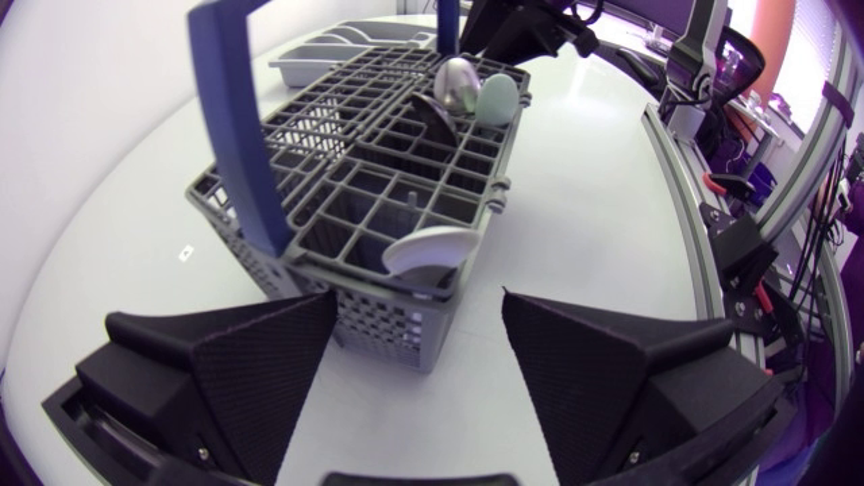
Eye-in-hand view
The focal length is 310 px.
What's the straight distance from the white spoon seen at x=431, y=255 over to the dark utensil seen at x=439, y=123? approximately 70 millimeters
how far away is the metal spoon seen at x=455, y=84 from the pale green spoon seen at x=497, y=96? approximately 26 millimeters
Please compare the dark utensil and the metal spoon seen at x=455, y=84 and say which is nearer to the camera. the dark utensil
